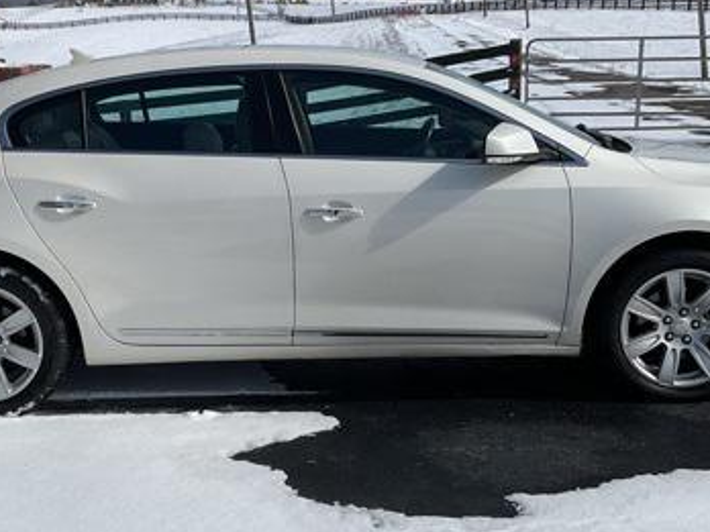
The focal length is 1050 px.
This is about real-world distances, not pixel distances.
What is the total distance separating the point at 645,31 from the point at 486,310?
187 ft

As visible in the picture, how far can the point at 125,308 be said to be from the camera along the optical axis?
427cm

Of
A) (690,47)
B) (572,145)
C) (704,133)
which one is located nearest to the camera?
(572,145)

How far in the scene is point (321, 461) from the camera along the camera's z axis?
385 centimetres

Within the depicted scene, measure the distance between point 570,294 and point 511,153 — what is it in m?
0.64

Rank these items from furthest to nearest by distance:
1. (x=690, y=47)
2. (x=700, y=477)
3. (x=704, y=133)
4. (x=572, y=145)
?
(x=690, y=47)
(x=704, y=133)
(x=572, y=145)
(x=700, y=477)

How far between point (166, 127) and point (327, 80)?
27.9 inches

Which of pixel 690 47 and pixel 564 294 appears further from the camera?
pixel 690 47

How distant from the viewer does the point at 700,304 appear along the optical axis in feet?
14.3

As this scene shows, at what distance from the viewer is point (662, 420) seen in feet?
14.0

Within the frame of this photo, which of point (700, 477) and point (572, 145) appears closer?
point (700, 477)

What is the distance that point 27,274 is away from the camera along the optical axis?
4.24 meters

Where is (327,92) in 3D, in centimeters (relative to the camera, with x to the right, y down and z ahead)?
(-12, -72, 437)

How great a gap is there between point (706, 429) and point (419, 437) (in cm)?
114

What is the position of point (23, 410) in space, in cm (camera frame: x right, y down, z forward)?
(-137, 60, 430)

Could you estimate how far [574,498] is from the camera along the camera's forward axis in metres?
3.54

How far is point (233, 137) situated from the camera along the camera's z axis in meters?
4.33

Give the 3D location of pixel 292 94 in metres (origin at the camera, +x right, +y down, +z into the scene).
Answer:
(-0.26, -0.71, 4.37)

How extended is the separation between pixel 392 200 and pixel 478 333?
0.66m

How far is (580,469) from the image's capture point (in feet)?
12.4

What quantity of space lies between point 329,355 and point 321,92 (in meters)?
1.10

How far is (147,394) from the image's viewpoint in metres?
4.61

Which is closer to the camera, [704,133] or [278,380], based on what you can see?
[278,380]
